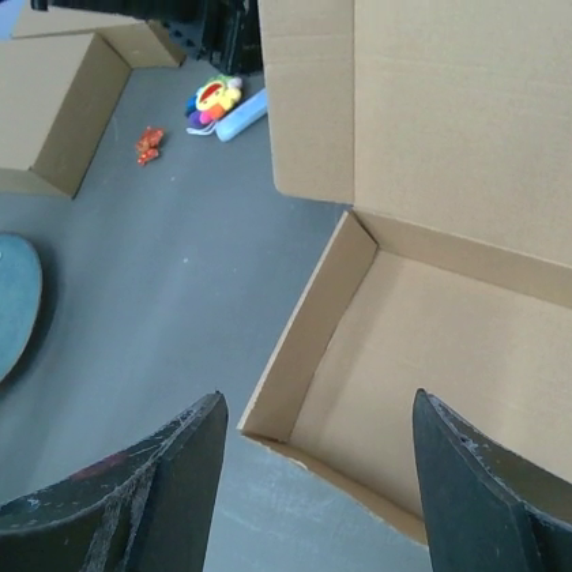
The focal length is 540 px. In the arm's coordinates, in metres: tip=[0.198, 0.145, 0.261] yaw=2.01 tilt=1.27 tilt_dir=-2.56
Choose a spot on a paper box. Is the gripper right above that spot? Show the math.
Paper box: at (496, 369)
Going straight down, the gripper lands at: (471, 483)
Gap right in the picture ≈ 0.024 m
Gap up in the picture ≈ 0.078 m
Picture right, in the arm's axes = (cos(yaw), sin(yaw)) = (cos(2.01), sin(2.01)) = (-0.425, 0.905)
Picture up, in the arm's axes = (-sin(yaw), cos(yaw)) = (-0.905, -0.425)
Move = gap right × picture right + gap up × picture up = 0.024 × (-0.425, 0.905) + 0.078 × (-0.905, -0.425) = (-0.081, -0.011) m
Goal = tip + move = (0.198, 0.145) + (-0.081, -0.011) = (0.117, 0.134) m
Distance to move = √((-0.081)² + (-0.011)²) = 0.082 m
Lined up (within 0.02 m)? 0.082 ≥ 0.02, so no
